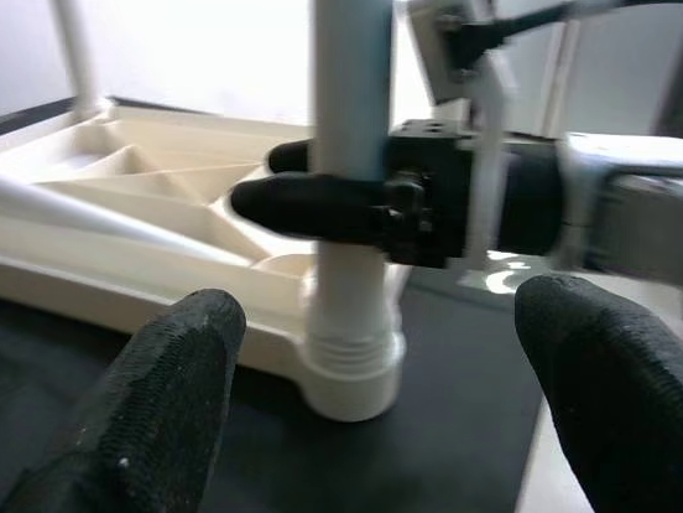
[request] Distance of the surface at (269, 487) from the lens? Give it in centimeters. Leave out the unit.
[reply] 25.5
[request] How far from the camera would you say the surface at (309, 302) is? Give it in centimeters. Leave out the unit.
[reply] 27.3
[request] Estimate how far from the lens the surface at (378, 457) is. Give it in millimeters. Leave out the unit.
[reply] 270
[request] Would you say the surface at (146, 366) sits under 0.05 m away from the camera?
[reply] no
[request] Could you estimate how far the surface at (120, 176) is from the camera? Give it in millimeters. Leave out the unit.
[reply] 447
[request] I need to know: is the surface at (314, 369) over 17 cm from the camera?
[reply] yes
